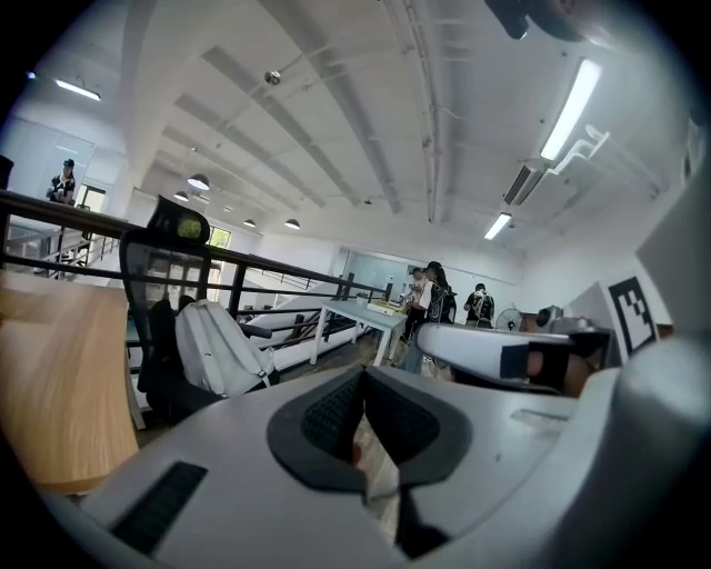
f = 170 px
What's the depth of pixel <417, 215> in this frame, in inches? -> Approximately 202.8 in
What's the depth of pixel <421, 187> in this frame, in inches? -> Approximately 145.6 in
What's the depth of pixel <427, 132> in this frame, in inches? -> Approximately 75.9 in
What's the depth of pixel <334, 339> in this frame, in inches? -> Approximately 97.7 in
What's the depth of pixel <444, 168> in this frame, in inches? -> Approximately 103.1 in
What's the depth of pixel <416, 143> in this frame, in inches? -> Approximately 96.8 in
